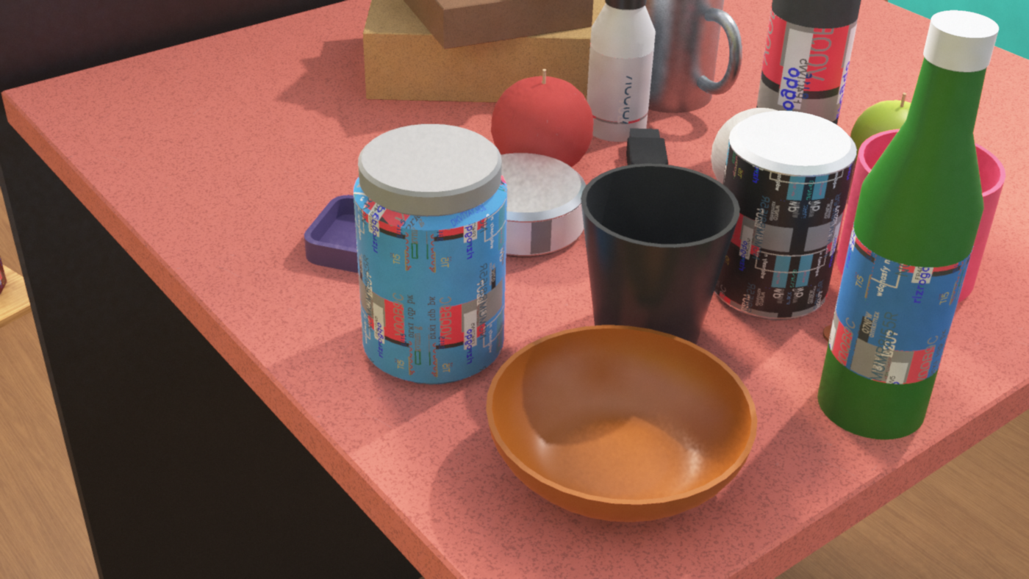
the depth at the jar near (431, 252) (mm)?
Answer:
660 mm.
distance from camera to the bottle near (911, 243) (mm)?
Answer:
618 mm.
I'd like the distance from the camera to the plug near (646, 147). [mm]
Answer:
918 mm.
